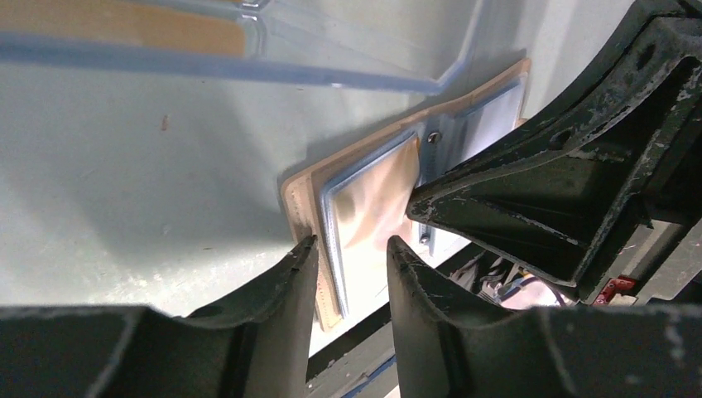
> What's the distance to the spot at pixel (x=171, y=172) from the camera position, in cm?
around 10.1 centimetres
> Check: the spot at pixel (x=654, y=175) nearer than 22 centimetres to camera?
yes
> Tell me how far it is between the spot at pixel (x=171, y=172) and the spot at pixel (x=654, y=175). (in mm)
around 147 millimetres
